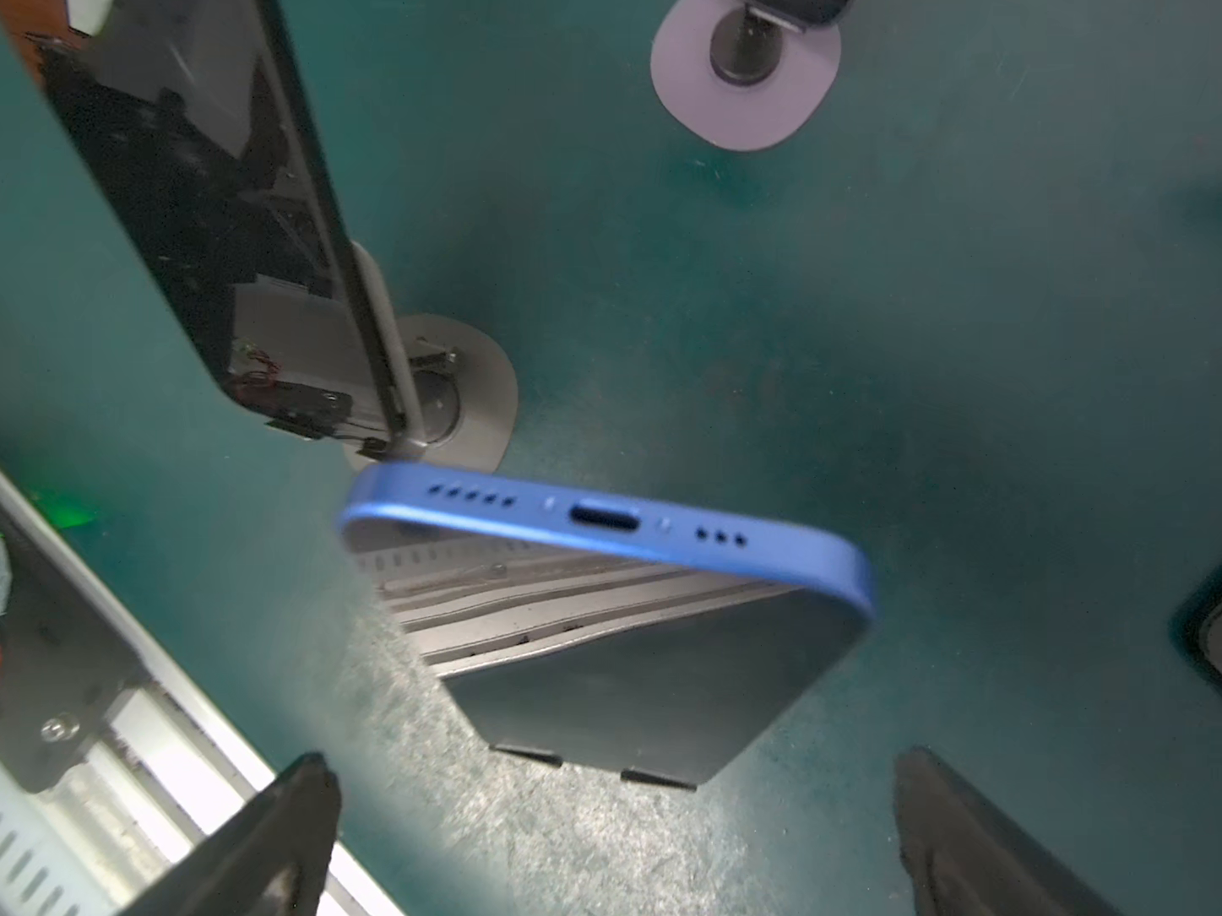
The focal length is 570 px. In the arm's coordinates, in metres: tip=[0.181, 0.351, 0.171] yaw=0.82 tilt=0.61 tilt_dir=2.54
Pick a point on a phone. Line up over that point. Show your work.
Phone: pixel (624, 630)
Where the gripper would land: (628, 648)
Offset right in the image ≈ 0.006 m
Offset up in the image ≈ 0.027 m
Image right, in the arm's axes = (cos(yaw), sin(yaw)) = (cos(0.82), sin(0.82)) = (0.682, 0.731)
Image up, in the arm's axes = (-sin(yaw), cos(yaw)) = (-0.731, 0.682)
Move = offset right · image right + offset up · image up = 0.006 · (0.682, 0.731) + 0.027 · (-0.731, 0.682) = (-0.016, 0.023) m
Target = tip + move = (0.181, 0.351) + (-0.016, 0.023) = (0.165, 0.374) m
Length of the move = √((-0.016)² + 0.023²) = 0.028 m
Already lined up (within 0.02 m)? 0.028 ≥ 0.02, so no
